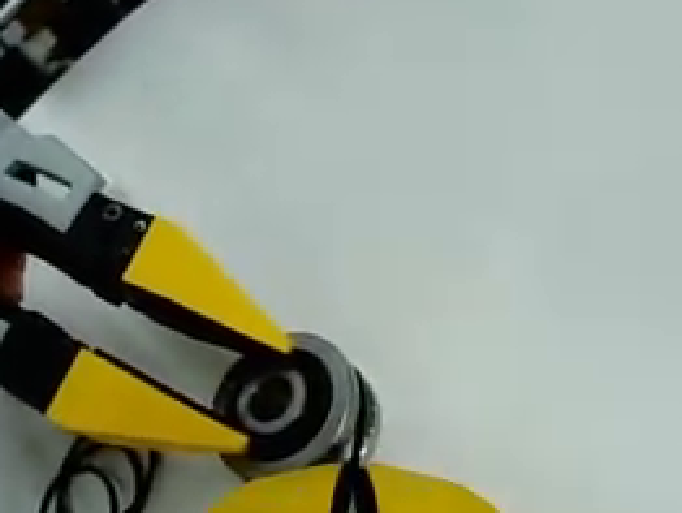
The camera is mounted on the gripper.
From the camera, the spot at pixel 42,35 is more distant than the held wheel located at 303,407 by 124.7 inches.
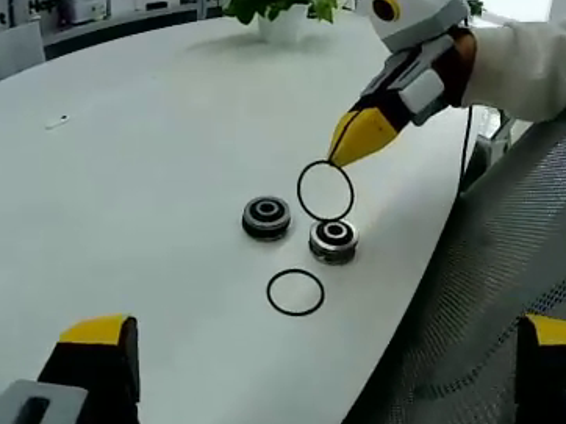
From the camera, the spot at pixel 455,155 is more distant than the spot at pixel 316,312 by 7.1 inches.
